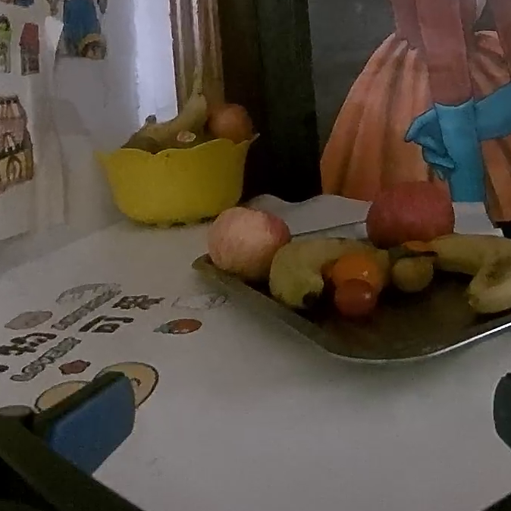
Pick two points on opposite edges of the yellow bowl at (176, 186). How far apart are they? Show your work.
Actual size ~ 16.8 cm
Opposite edges: (112, 190), (242, 177)
Size in the image = sqrt((242 - 112)**2 + (190 - 177)**2) = 131 px
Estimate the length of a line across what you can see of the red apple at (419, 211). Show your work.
Actual size ~ 7.0 cm
Opposite edges: (366, 220), (452, 206)
Size in the image = sqrt((452 - 366)**2 + (220 - 206)**2) = 87 px
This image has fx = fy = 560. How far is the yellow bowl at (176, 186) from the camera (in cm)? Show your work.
Depth = focal length * actual size / size in the image = 560 * 16.8 / 131 = 71.8 cm
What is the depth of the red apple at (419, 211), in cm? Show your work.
Depth = focal length * actual size / size in the image = 560 * 7.0 / 87 = 45.1 cm
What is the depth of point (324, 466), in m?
0.20
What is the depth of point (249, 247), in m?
0.41
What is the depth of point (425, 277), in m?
0.37
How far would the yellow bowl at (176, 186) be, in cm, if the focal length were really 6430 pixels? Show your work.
Depth = focal length * actual size / size in the image = 6430 * 16.8 / 131 = 824.6 cm
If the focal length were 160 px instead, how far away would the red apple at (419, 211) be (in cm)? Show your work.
Depth = focal length * actual size / size in the image = 160 * 7.0 / 87 = 12.9 cm
